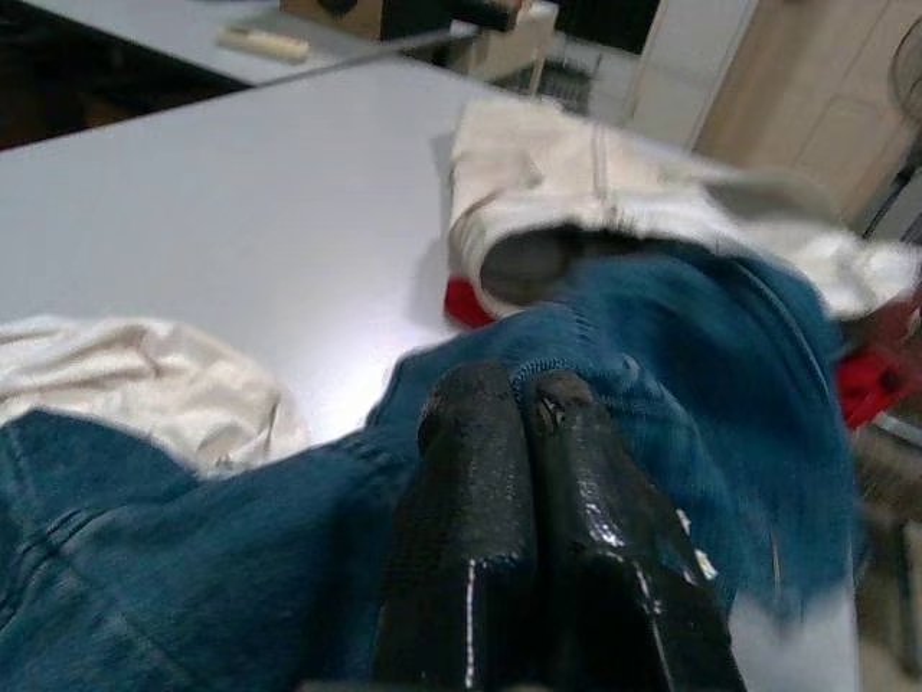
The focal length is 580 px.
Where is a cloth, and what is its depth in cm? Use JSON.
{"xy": [539, 172], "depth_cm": 49.0}
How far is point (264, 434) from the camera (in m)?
0.306
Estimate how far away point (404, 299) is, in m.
0.444
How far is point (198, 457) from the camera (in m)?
0.283
